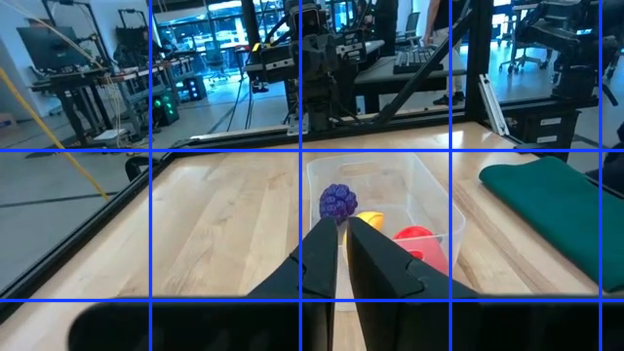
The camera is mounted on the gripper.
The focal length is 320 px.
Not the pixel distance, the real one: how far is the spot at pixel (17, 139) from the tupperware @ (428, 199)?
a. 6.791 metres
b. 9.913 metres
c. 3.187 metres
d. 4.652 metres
a
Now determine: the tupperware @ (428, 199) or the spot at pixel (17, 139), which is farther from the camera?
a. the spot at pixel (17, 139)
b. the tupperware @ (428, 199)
a
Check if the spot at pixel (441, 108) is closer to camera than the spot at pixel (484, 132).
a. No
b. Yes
a
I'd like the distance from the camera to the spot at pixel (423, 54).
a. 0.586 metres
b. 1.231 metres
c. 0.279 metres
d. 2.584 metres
b
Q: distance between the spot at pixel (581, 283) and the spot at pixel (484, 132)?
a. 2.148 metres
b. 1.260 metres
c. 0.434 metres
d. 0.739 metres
c
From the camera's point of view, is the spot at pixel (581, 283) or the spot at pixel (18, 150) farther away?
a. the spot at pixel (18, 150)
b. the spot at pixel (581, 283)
a
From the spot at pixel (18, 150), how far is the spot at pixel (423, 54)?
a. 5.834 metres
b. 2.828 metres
a
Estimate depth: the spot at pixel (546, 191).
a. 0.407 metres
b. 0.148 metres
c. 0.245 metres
a
